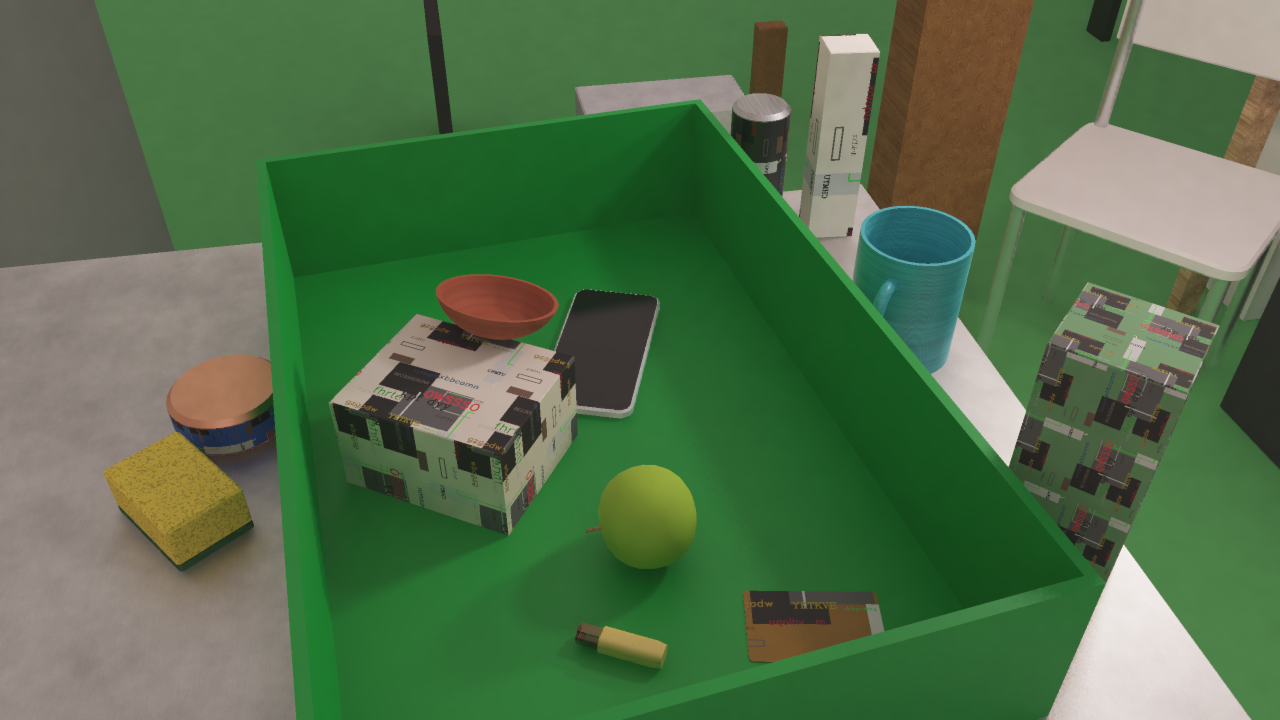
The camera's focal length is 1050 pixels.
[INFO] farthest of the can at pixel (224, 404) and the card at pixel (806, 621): the can
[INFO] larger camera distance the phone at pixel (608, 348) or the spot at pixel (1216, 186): the spot at pixel (1216, 186)
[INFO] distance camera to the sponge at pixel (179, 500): 69.1 centimeters
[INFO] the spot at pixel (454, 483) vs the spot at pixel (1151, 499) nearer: the spot at pixel (454, 483)
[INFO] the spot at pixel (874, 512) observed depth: 73.4 centimeters
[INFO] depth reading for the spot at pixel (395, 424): 69.2 centimeters
